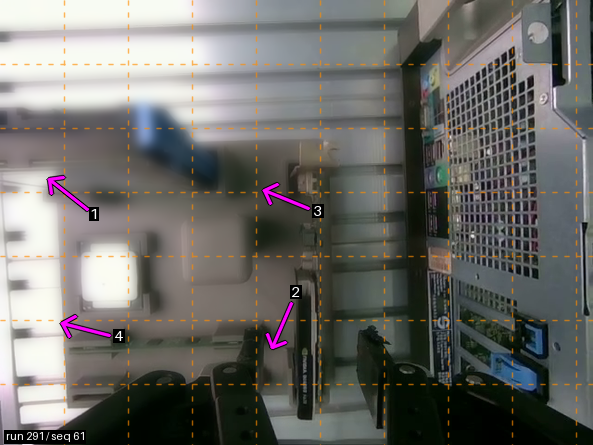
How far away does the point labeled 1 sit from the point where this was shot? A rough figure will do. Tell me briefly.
The camera is 18 cm from the point labeled 1.
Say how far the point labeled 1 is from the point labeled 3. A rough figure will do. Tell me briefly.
Somewhere around 15 cm.
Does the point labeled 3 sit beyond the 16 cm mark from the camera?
yep
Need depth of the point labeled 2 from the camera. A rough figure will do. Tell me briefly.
Depth: 30 cm.
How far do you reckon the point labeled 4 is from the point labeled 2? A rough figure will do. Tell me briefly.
17 cm or so.
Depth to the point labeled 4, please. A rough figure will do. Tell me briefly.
The camera is 29 cm from the point labeled 4.
